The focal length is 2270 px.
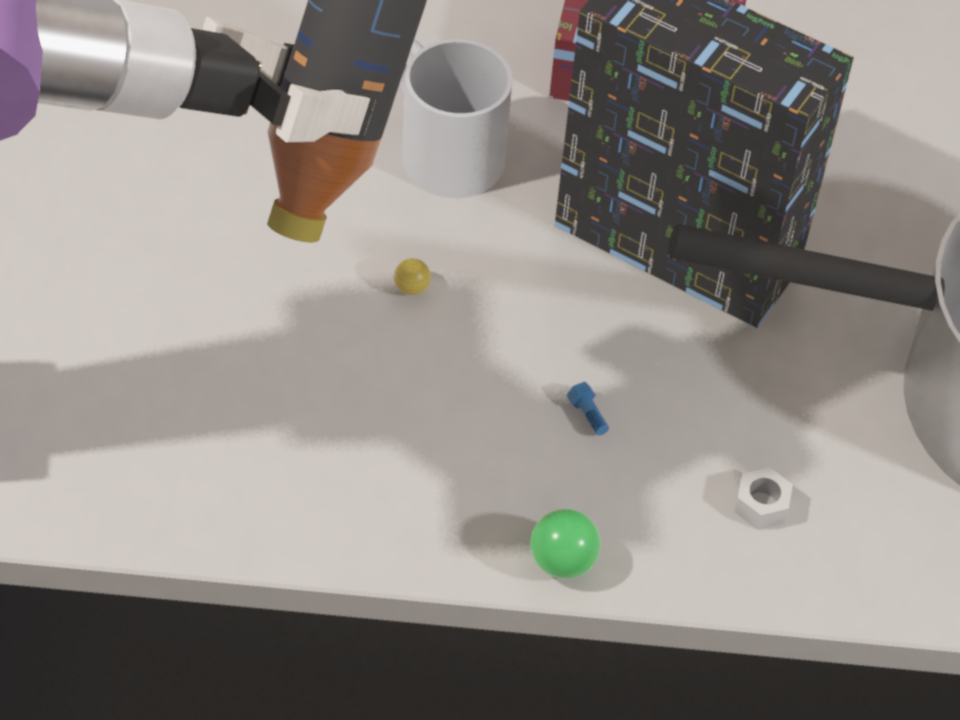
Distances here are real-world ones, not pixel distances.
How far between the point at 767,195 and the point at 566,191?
16.4 cm

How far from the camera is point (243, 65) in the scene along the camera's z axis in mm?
1138

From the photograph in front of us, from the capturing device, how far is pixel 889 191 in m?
1.60

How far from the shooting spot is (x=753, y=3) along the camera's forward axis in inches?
67.32

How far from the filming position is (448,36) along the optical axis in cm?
167.3

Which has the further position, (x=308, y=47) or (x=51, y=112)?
(x=51, y=112)

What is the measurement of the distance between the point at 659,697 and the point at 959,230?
0.88m

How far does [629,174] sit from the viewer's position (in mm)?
1484

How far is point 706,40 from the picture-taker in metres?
1.39

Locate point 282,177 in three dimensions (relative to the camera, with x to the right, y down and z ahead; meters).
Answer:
(-0.105, -0.097, 1.205)

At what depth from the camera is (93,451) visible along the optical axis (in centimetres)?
143.6

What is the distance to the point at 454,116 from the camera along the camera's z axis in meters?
1.51

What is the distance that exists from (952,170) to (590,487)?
38.7 centimetres

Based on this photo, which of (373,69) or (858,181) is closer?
(373,69)

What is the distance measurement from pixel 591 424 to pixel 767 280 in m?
0.15

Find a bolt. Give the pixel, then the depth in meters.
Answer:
[588,407], 1.461 meters

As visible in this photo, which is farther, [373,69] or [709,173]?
[709,173]

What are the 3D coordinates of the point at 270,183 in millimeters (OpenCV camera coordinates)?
(-146, -123, 1578)

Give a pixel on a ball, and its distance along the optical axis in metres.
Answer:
[412, 276], 1.506 metres
